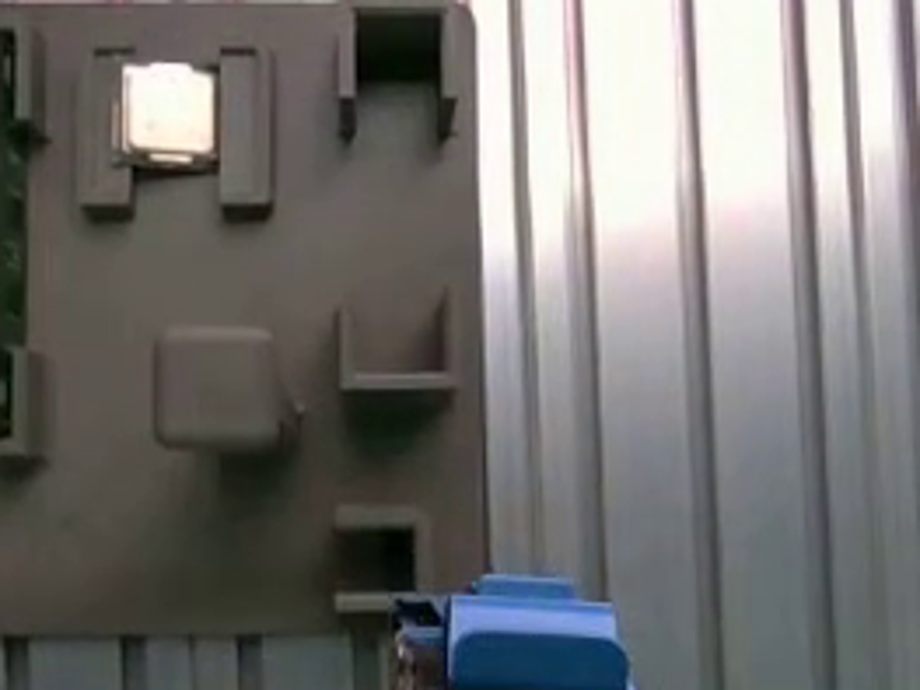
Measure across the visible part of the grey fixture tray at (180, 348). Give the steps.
True size ≈ 21.3 cm
Edges: (176, 5), (176, 632)
Apparent size = 632 - 5 = 627 px
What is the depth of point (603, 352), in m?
0.481
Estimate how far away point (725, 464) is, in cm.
48.0
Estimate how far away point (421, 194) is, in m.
0.475
